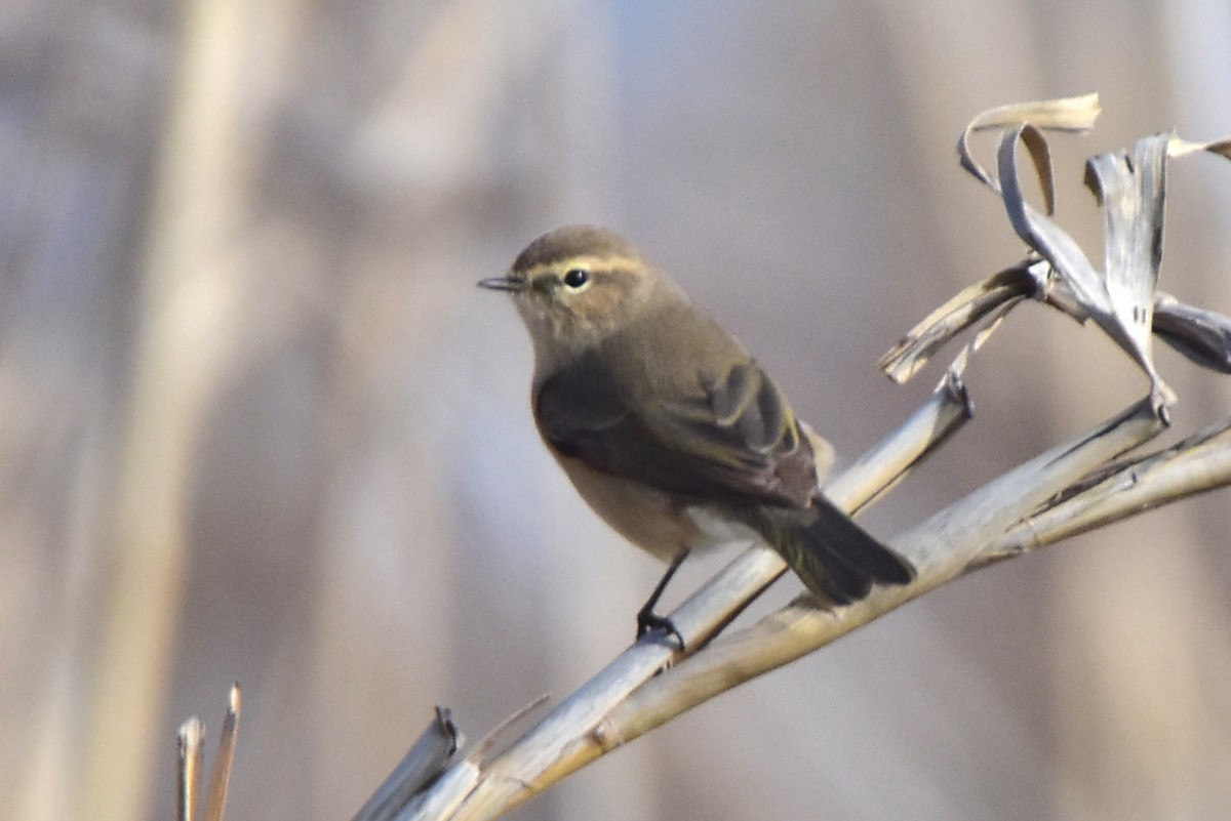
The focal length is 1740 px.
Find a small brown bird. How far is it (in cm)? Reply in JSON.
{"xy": [675, 421], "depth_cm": 32.4}
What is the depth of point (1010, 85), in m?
0.419
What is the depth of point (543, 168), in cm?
40.0
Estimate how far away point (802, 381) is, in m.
0.404
